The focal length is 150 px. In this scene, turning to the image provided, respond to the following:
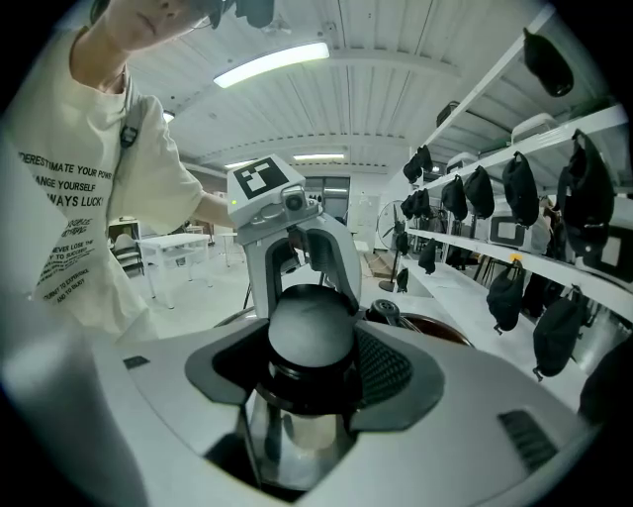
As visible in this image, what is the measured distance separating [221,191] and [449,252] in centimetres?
648.1

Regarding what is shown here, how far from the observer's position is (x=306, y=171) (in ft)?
15.415

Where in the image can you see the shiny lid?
[297, 436]

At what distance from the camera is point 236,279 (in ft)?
7.833

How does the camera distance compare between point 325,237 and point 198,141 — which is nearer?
point 325,237

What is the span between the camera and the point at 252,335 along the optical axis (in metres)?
0.083

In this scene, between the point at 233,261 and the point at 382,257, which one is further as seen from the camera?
the point at 382,257

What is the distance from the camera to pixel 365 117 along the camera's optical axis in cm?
200.6

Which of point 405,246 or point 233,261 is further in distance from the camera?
point 233,261

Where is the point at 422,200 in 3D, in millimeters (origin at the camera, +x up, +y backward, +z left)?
(424, -1096, -948)

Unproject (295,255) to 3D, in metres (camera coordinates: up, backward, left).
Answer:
(-0.009, -0.202, 0.025)

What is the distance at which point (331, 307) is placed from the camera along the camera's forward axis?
0.342 ft

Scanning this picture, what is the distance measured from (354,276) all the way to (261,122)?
3.460 m

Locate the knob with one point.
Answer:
[310, 336]

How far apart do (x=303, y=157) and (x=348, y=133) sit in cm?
121.7

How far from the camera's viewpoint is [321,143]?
2880 millimetres

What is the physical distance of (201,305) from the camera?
1545 mm

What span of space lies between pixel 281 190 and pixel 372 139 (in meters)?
3.559

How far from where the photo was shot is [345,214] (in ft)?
15.383
